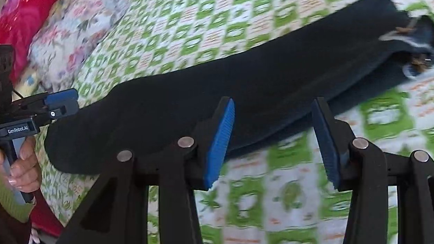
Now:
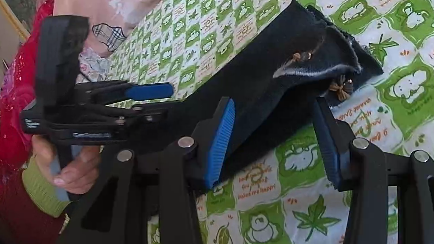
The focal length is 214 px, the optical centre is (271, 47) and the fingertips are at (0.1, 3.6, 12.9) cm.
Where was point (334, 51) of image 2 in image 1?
[425, 33]
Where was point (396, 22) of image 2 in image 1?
out of view
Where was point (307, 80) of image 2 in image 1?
[407, 49]
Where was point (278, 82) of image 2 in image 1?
[384, 45]
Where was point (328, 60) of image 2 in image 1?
[421, 38]
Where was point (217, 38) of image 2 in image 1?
[274, 3]
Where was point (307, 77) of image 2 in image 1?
[409, 47]
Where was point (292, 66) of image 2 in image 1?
[400, 35]
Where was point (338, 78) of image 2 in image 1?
[419, 56]
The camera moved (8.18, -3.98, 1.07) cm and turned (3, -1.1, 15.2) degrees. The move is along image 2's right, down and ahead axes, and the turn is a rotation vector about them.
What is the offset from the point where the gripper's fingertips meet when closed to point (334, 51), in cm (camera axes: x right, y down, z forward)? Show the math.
Same point in image 1: (425, 33)
Lens distortion: too large to triangulate
Depth: about 13.0 cm
Right of the camera = (x - centre x) * depth / focal length = (334 - 271) * 13.0 / 214 = 3.8 cm
Down from the camera = (y - centre y) * depth / focal length = (51 - 47) * 13.0 / 214 = 0.2 cm
From the fingertips = (right, down, depth) - fingertips = (3.8, 0.2, 13.0) - (0.1, 3.6, 12.9) = (3.7, -3.4, 0.1) cm
Would closing now pinch that exact spot? no
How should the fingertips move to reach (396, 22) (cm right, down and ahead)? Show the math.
Same point in image 1: out of view, so can't triangulate
Depth: about 15.3 cm
Right of the camera: about 10.2 cm
Down from the camera: about -2.1 cm
From the fingertips = (right, down, depth) - fingertips = (10.2, -2.1, 15.3) - (0.1, 3.6, 12.9) = (10.1, -5.7, 2.4) cm
Would closing now pinch that exact spot? no
